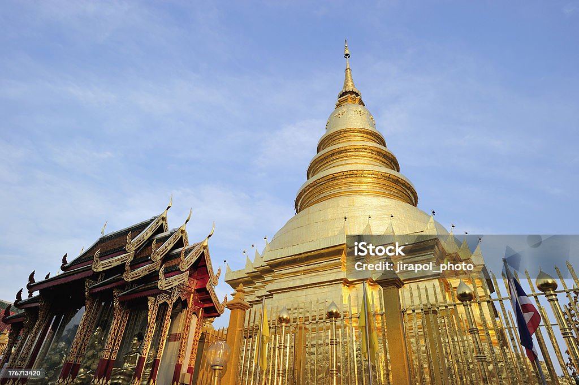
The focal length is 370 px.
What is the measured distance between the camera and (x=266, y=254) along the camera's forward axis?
44.3 ft

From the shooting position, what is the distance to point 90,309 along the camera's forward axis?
8328mm

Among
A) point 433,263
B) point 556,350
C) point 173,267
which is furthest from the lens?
point 433,263

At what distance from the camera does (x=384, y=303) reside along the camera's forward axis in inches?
222

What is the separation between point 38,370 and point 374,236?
9751mm

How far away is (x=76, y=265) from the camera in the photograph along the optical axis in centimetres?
949

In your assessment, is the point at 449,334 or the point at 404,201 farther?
the point at 404,201

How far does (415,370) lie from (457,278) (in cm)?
378

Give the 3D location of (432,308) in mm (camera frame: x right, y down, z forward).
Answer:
(2103, 1709, 5438)

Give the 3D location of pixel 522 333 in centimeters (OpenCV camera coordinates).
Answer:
(273, 165, 433)

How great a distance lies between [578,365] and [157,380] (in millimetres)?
6914

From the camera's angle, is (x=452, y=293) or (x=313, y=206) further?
(x=313, y=206)

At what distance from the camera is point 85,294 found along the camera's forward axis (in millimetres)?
8789

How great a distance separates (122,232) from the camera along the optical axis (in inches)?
395

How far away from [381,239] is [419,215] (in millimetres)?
3703

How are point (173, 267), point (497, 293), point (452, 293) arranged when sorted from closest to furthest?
point (497, 293)
point (452, 293)
point (173, 267)

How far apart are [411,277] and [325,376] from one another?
392 centimetres

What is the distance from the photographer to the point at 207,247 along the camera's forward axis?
864 cm

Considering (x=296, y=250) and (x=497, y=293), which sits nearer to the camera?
(x=497, y=293)

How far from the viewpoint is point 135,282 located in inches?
324

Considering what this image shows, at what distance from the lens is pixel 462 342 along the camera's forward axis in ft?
15.9

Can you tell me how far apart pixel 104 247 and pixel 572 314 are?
9.88 m

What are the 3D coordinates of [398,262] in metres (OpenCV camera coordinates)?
(3.42, 2.20, 11.63)
